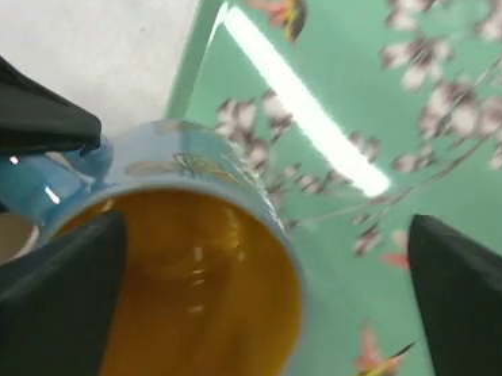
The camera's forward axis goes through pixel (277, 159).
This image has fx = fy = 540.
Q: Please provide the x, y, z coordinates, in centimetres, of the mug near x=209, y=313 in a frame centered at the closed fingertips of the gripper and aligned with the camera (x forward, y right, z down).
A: [5.7, -2.4, 4.1]
